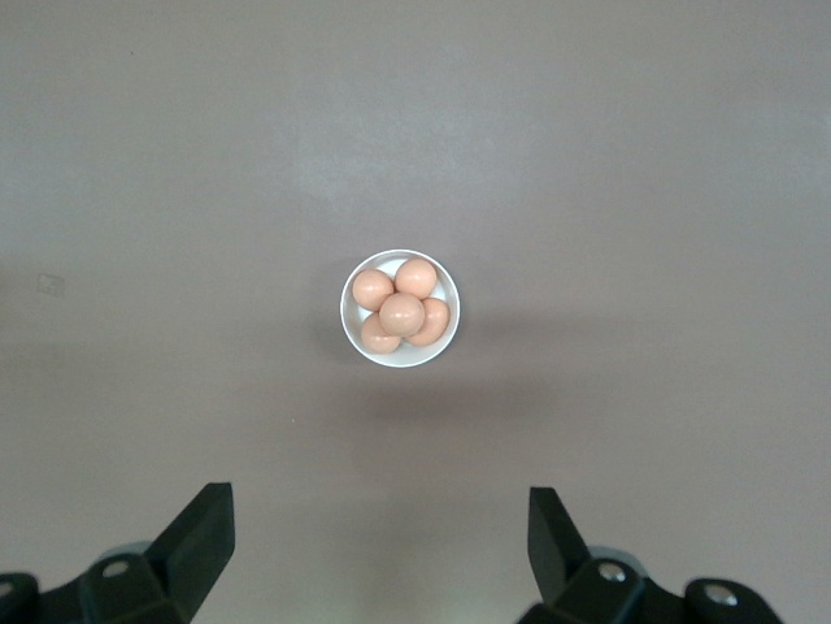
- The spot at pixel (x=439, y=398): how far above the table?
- 0.0 inches
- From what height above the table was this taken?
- 21.3 inches
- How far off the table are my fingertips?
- 15.4 inches
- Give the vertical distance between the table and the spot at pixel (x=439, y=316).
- 1.5 inches
